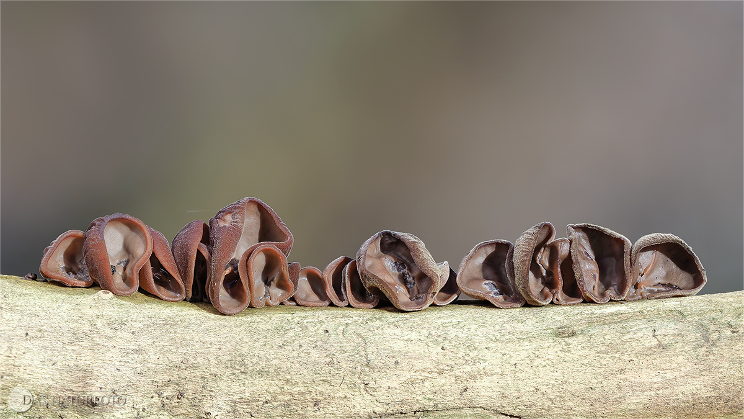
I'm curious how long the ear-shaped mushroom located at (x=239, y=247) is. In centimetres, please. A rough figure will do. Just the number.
4

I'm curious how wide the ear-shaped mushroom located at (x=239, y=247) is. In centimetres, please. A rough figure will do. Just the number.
3

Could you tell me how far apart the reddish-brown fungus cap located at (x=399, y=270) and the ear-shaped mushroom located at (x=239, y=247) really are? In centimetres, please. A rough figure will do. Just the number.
5

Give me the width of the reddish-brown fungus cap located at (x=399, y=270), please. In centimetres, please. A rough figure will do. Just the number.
3

